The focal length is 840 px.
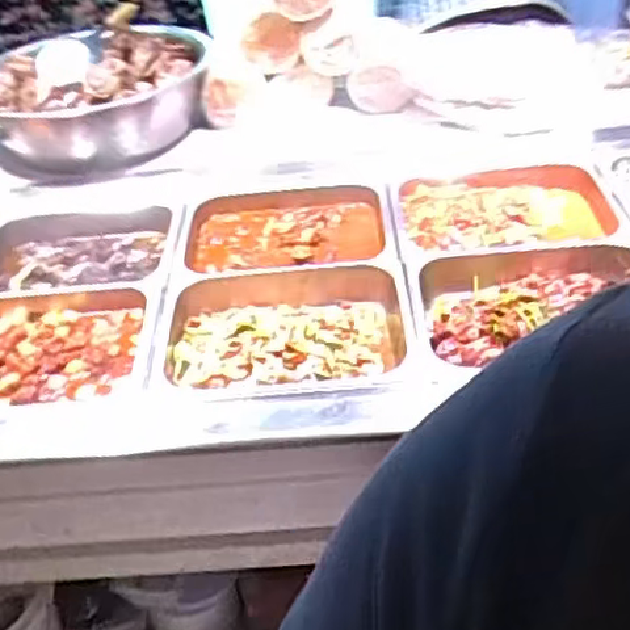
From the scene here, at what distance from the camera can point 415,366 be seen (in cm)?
101.8

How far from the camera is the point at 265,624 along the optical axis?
4.309ft

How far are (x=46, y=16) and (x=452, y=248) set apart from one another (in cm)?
128.9

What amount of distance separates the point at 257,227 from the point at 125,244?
0.22 m

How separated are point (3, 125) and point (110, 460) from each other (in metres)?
0.77

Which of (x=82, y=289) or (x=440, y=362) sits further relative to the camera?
(x=82, y=289)

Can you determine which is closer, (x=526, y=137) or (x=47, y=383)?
(x=47, y=383)

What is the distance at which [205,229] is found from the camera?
136.4cm

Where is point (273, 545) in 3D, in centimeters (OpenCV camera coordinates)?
(-5.0, 28.0, 102.3)

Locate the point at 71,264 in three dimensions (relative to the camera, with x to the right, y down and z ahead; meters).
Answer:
(-0.390, -0.081, 1.334)

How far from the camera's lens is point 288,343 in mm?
1071

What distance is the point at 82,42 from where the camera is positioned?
1542 mm

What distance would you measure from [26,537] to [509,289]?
69.7 centimetres

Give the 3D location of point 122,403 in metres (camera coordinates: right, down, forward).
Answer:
(-0.229, 0.106, 0.996)

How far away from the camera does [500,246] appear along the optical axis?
1213 millimetres

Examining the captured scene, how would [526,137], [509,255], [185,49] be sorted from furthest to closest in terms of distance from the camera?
[185,49]
[526,137]
[509,255]

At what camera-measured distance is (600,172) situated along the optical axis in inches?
51.91

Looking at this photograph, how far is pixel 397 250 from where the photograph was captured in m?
1.21

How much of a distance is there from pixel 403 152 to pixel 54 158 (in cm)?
61.5

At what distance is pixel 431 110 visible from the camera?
1510 mm

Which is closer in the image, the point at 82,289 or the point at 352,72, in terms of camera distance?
the point at 82,289

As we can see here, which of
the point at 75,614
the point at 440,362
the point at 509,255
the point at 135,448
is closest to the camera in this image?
the point at 135,448

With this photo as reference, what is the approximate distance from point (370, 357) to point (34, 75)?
828 millimetres
